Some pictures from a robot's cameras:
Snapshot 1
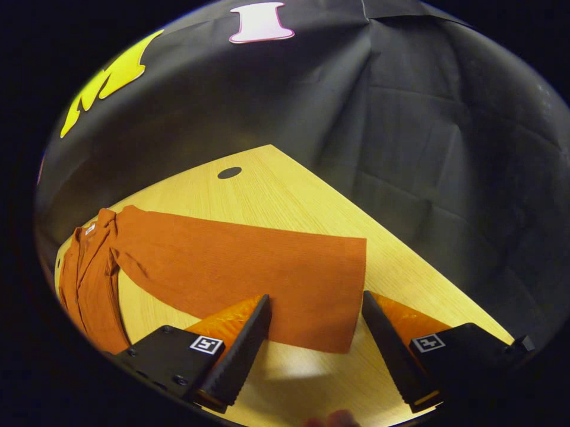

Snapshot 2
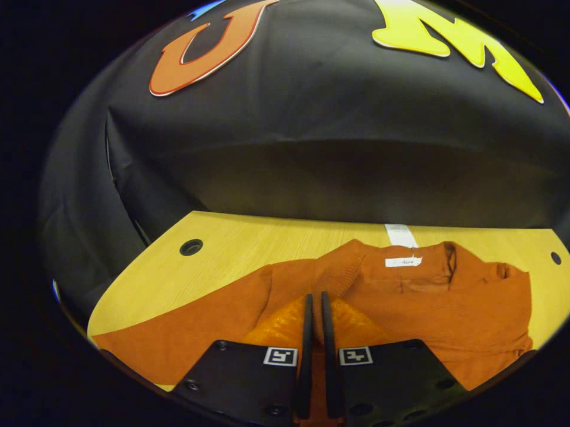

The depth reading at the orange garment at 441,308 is 0.139 meters.
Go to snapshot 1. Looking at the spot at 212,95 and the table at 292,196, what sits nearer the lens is the table at 292,196.
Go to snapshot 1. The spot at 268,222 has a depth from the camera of 0.229 meters.
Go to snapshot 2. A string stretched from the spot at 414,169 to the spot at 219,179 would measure 0.336 meters.
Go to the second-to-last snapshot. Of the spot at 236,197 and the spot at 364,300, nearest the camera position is the spot at 364,300.
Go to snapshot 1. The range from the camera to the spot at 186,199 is 0.331 meters.
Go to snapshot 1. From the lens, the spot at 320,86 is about 0.436 meters away.
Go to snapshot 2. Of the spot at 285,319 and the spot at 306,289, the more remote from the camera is the spot at 306,289.
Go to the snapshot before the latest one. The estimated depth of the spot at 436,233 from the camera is 0.473 meters.
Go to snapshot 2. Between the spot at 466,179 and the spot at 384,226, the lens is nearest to the spot at 466,179.
